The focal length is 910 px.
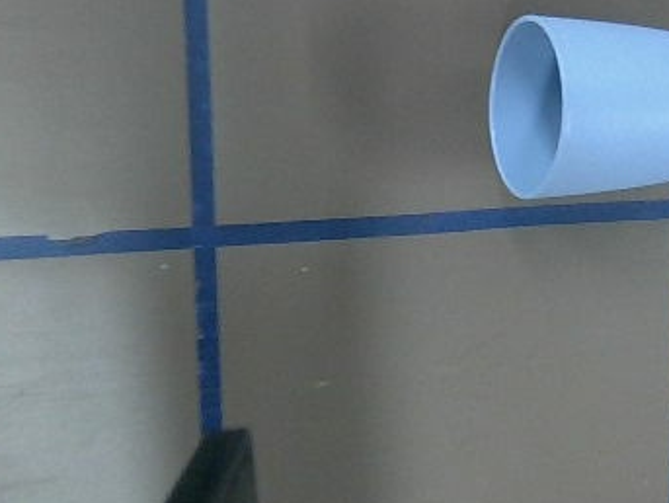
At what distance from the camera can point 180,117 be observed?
1.335 ft

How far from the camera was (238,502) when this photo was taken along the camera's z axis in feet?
0.456

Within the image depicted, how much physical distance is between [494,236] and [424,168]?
49mm

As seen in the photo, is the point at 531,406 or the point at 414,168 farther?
the point at 531,406

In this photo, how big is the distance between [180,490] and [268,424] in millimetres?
315

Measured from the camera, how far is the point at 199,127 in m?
0.409

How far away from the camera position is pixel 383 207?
0.427m

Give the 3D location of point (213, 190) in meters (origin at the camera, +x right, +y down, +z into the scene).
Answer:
(-0.053, -0.027, 0.415)

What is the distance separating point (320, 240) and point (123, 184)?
89 mm

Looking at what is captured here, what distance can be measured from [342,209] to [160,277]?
0.086 meters

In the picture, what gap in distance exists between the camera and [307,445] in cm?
44.4

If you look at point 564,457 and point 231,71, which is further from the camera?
point 564,457

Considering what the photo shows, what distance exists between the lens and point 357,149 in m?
0.420

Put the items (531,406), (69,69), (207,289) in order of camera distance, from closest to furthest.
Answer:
(69,69)
(207,289)
(531,406)

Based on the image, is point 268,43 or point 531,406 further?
point 531,406

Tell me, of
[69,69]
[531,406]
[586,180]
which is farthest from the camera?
[531,406]

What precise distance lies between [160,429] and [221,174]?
12.1cm

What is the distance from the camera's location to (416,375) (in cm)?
44.5

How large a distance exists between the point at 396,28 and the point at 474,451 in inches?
8.32

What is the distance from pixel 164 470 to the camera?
0.437 m

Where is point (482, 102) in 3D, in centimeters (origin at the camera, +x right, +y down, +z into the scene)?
(6.9, -7.0, 42.3)

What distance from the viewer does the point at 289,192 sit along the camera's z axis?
1.376 feet

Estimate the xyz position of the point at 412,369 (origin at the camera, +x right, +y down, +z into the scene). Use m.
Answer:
(0.038, 0.057, 0.444)
